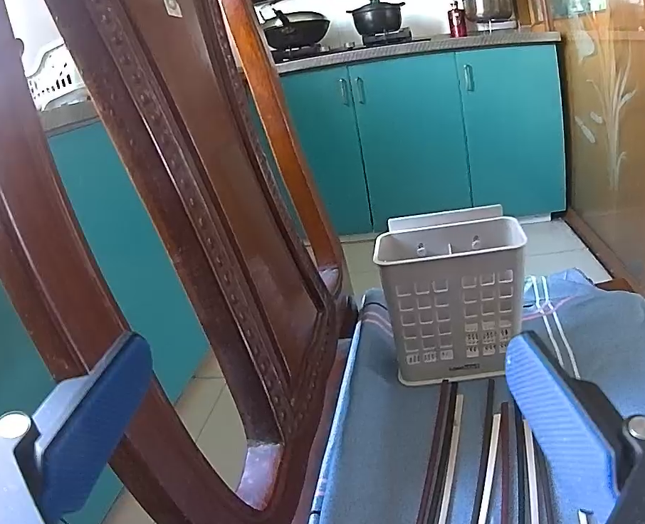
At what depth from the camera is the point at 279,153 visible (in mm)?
458

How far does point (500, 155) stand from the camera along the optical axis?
1554 mm

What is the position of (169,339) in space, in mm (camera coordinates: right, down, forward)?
(-378, 198, 1030)

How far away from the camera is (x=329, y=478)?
0.340 m

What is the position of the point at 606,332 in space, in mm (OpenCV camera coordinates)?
(311, 86, 403)

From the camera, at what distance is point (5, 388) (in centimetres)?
55.3

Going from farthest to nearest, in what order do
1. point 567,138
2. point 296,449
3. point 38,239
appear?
point 567,138
point 296,449
point 38,239

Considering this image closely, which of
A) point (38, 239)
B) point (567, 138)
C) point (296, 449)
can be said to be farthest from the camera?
point (567, 138)

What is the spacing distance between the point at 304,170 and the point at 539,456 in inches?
14.69

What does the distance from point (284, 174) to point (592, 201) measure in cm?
133.4

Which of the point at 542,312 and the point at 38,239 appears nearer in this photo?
the point at 38,239

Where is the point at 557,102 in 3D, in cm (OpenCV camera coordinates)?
(90.5, -59.0, 142.0)

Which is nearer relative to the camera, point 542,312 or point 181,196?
point 181,196

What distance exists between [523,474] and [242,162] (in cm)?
34.6

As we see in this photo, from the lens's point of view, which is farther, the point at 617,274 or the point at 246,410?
the point at 617,274

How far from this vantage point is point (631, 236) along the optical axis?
106.3 centimetres

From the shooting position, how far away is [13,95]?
130 mm

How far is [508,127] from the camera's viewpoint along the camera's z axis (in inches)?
59.00

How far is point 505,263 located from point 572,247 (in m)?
1.318

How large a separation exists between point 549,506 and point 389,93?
1.497 metres

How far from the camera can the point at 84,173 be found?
74.8cm

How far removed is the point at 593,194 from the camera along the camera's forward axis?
1.330 m

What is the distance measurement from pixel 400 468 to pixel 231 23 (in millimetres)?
465
